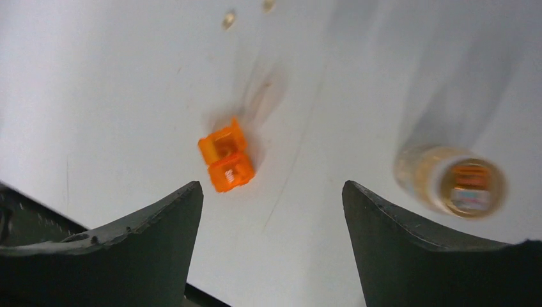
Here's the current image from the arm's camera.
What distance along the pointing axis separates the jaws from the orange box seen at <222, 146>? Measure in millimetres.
Roughly 99 millimetres
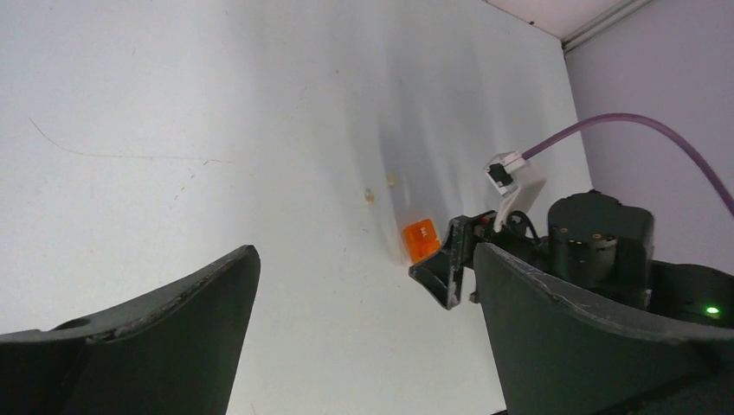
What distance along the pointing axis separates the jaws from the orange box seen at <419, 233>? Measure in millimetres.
Roughly 196 millimetres
